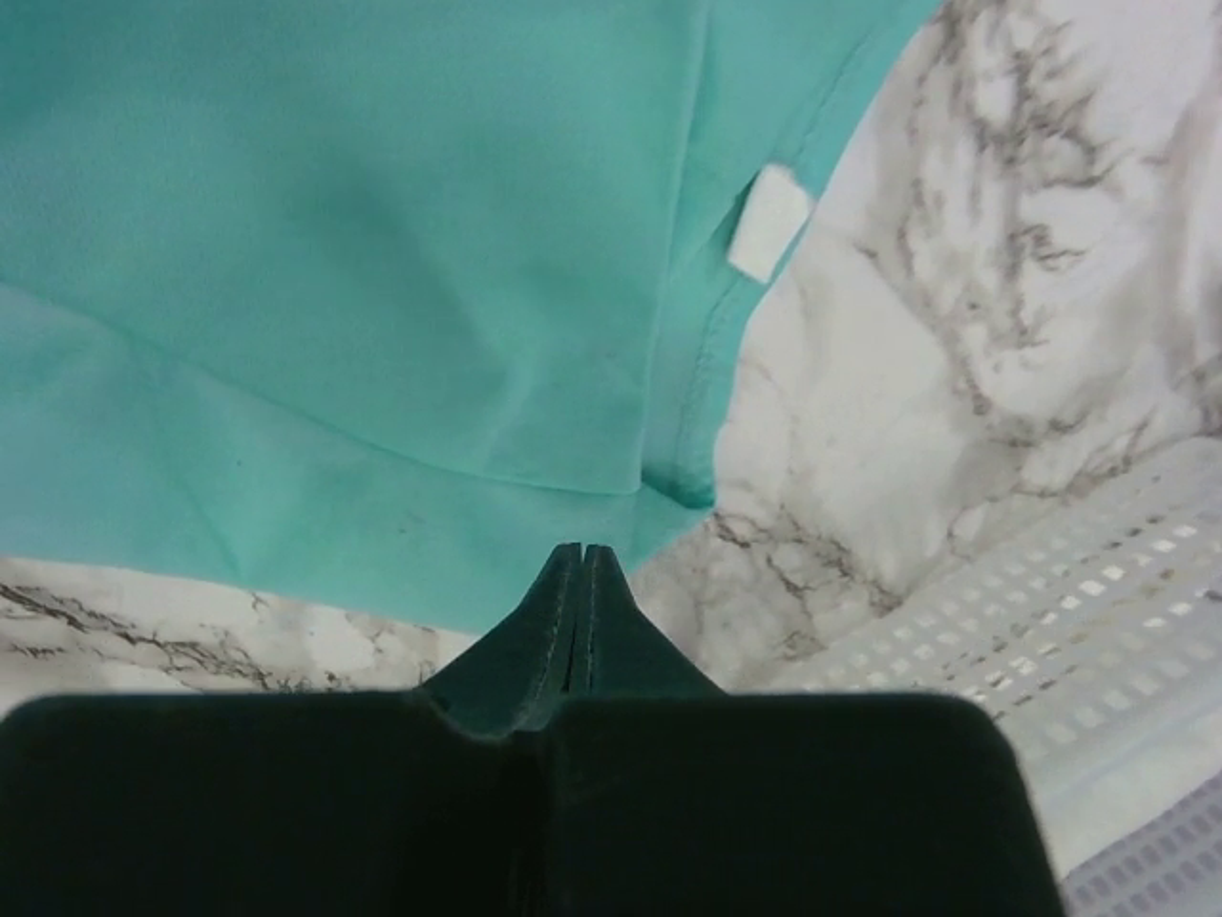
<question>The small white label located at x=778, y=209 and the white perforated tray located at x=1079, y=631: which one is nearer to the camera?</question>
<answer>Closer: the small white label</answer>
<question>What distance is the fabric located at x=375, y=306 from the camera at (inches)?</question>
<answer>7.0 inches or so.</answer>
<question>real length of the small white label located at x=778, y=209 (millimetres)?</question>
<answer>Probably 27 millimetres.</answer>
